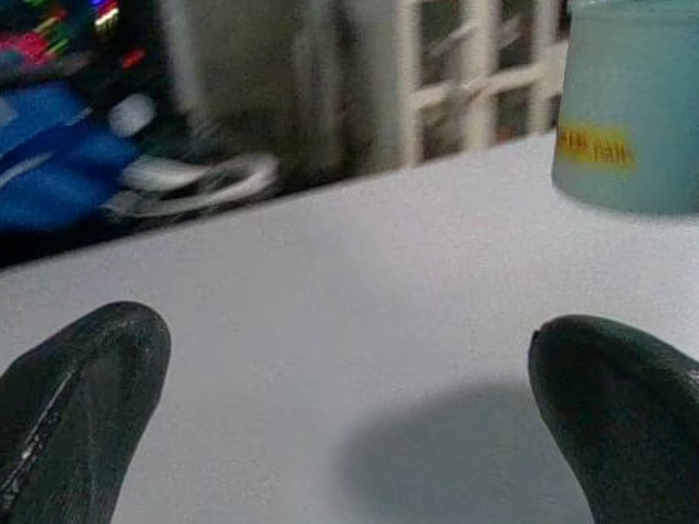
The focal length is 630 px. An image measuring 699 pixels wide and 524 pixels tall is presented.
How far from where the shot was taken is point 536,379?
103 mm

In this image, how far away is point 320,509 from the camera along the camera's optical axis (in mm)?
251

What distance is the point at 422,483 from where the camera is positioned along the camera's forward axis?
261 millimetres

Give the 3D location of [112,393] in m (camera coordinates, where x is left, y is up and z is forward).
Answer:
(0.031, -0.017, 0.078)

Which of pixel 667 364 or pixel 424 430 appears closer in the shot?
pixel 667 364

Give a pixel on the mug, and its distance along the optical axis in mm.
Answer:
(663,93), 236 mm

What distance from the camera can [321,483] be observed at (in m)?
0.263

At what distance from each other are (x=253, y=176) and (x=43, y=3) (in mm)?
510

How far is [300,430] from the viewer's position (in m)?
0.295

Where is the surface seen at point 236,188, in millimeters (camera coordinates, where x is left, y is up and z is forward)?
(119, 77, 646)

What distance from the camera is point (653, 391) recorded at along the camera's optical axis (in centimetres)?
7.5

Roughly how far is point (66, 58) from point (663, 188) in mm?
805

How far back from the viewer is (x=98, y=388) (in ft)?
0.241

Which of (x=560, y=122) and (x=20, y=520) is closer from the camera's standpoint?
(x=20, y=520)

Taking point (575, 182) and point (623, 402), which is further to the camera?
point (575, 182)

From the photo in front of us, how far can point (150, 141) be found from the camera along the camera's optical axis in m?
0.800

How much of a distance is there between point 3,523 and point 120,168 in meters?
0.611

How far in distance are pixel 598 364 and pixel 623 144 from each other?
18.8 cm
